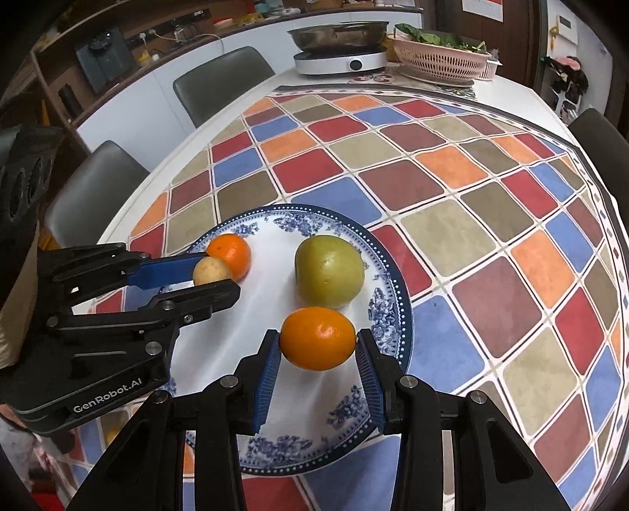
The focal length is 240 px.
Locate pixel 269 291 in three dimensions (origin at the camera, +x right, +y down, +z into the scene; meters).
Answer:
(-0.038, 0.016, 0.187)

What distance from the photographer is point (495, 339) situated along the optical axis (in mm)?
137

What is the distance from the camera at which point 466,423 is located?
0.184 ft

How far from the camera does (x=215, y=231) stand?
8.68 inches

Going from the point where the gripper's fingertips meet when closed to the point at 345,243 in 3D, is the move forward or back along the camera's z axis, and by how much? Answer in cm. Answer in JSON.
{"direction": "forward", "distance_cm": 2.0}

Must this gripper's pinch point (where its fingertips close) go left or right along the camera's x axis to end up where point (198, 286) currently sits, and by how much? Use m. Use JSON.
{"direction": "left", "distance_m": 0.065}

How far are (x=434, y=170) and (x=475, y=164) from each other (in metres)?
0.065

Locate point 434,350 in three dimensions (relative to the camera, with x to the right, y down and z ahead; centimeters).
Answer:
(7.9, 5.4, 14.5)

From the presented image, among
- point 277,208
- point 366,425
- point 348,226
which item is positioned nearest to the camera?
point 366,425

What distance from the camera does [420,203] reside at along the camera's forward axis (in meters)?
0.209

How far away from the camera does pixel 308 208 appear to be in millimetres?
209

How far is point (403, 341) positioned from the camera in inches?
5.48

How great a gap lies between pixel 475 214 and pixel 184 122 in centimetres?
112.8

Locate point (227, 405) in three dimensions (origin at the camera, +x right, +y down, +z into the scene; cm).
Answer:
(-2.9, 4.2, 6.4)

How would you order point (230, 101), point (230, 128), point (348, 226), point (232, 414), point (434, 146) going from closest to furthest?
point (232, 414), point (348, 226), point (434, 146), point (230, 128), point (230, 101)

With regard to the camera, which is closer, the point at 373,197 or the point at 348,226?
the point at 348,226

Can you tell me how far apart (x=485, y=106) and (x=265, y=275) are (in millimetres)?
513

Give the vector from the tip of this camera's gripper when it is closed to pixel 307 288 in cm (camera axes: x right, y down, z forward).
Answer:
(-0.8, -2.6, 1.8)

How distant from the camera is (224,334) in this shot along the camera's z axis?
0.176m

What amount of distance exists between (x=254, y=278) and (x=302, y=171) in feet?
0.465

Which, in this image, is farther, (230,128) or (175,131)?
(175,131)

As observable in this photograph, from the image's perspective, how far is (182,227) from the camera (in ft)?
0.845

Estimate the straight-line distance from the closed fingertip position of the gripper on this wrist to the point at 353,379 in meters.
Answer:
0.039

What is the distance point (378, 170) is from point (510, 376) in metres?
0.232

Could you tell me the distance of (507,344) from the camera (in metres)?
0.132

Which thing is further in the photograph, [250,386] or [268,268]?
[268,268]

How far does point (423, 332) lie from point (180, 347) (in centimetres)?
19.2
